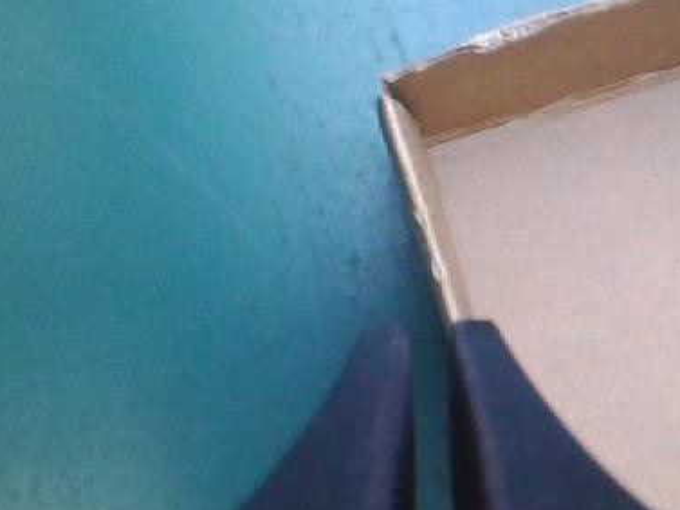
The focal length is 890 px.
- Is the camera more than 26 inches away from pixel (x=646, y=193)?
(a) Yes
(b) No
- b
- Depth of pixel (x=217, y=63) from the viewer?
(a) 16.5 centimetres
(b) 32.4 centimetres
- b
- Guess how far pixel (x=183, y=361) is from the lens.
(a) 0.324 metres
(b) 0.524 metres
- a
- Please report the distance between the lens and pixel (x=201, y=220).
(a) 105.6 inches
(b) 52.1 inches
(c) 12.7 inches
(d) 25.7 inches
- c
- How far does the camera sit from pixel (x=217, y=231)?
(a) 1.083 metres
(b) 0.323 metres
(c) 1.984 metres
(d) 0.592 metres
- b
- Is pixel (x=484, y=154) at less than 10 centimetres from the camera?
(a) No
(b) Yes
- a
